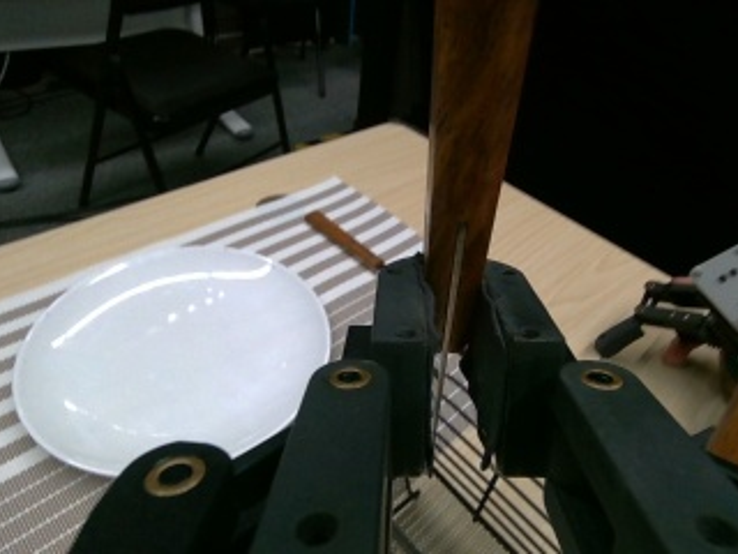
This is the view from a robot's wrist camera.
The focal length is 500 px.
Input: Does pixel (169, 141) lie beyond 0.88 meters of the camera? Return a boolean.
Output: true
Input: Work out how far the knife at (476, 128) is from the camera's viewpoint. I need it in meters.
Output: ~0.070 meters
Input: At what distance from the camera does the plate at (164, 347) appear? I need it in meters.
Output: ~0.368 meters
